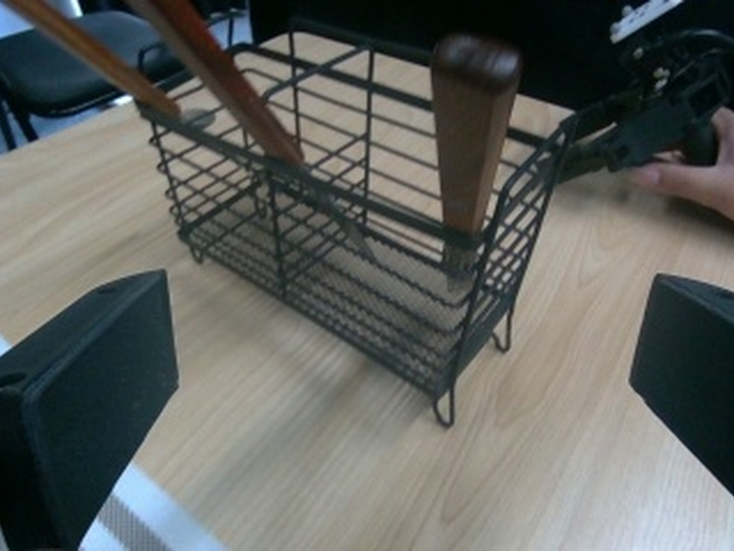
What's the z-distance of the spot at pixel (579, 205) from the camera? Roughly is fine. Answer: 40 centimetres
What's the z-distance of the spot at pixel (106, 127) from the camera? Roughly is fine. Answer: 48 centimetres
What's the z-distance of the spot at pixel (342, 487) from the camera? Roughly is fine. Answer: 24 centimetres
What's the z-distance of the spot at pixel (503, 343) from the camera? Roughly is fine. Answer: 30 centimetres
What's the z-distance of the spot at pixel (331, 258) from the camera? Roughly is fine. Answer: 35 centimetres
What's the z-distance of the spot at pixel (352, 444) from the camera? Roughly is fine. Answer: 25 centimetres
